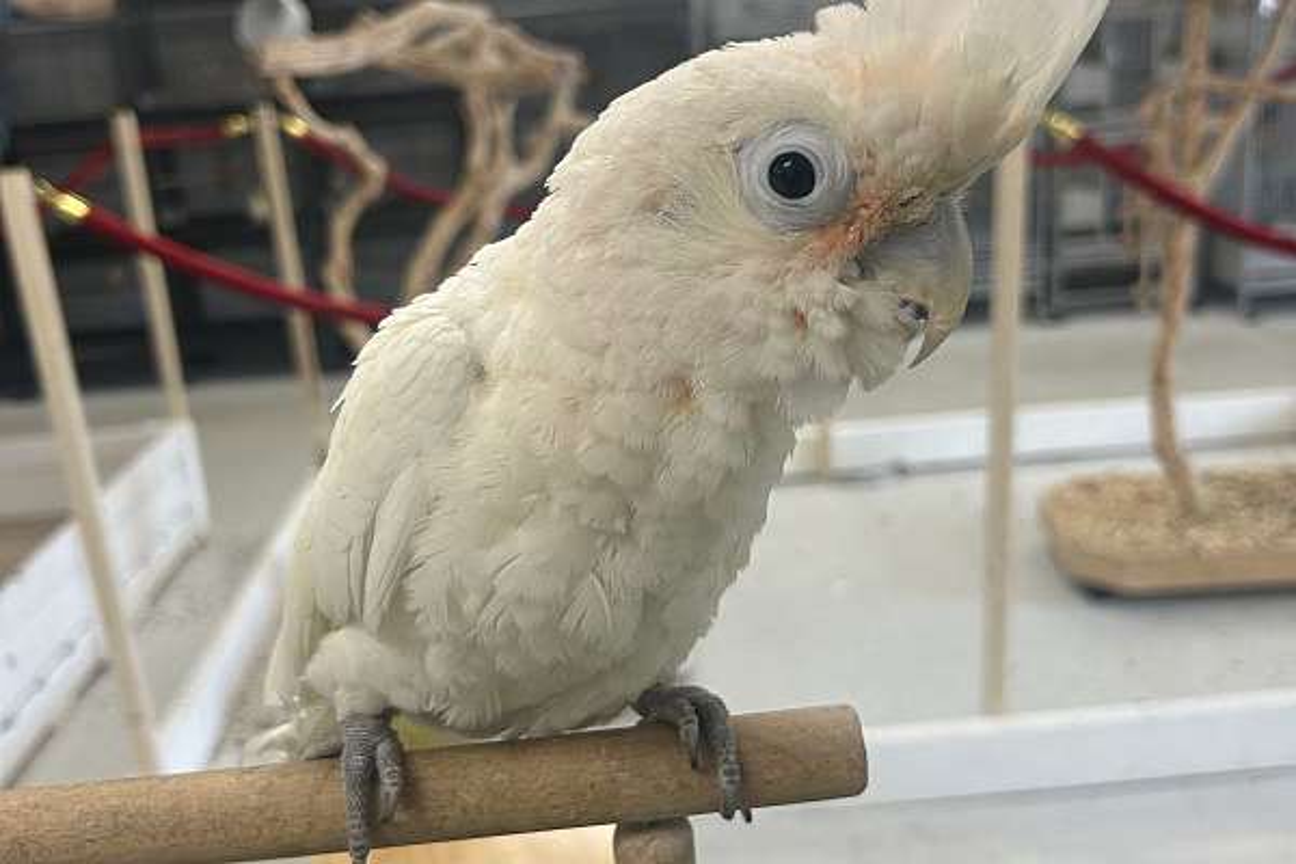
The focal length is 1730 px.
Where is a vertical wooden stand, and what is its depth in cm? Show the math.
Pixel: (1003, 422)
Endpoints: (990, 711), (1016, 150)
Span in the image = √((1016 - 990)² + (711 - 150)²) = 562 px
Actual span ≈ 50.9 cm
Distance from the camera = focal length × actual span / span in the image = 1730 × 50.9 / 562 = 156.7 cm
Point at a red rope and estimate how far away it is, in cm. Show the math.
Pixel: (227, 271)
Endpoints: (78, 221), (376, 322)
Span in the image = √((376 - 78)² + (322 - 221)²) = 315 px
Actual span ≈ 30.7 cm
Distance from the camera = focal length × actual span / span in the image = 1730 × 30.7 / 315 = 168.6 cm
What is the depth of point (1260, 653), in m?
1.880
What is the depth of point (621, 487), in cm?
87.5
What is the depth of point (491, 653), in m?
0.938
